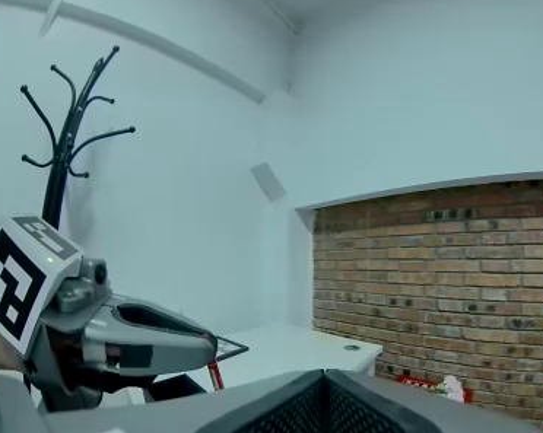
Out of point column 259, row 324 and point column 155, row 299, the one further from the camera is point column 259, row 324.
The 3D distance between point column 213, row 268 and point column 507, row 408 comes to 56.2 inches.
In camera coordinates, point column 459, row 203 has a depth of 27.8 inches.
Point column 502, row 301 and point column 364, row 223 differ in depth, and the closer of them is point column 502, row 301.
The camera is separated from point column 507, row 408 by 12.4 inches.
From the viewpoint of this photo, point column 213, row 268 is 40.7 inches away.
